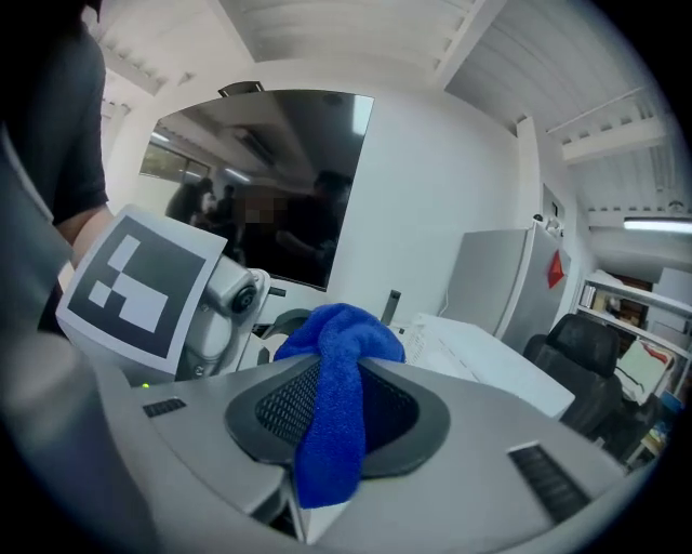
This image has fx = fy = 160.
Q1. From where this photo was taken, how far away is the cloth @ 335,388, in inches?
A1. 3.7in.

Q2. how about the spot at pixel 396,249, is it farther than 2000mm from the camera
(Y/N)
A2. N.

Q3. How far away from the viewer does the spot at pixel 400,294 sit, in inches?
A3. 36.9in.

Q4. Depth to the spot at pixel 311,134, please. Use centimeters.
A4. 40.8cm.

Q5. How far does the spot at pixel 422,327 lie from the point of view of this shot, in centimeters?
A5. 44.5cm.

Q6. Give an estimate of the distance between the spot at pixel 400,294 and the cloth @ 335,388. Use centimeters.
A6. 91.7cm.

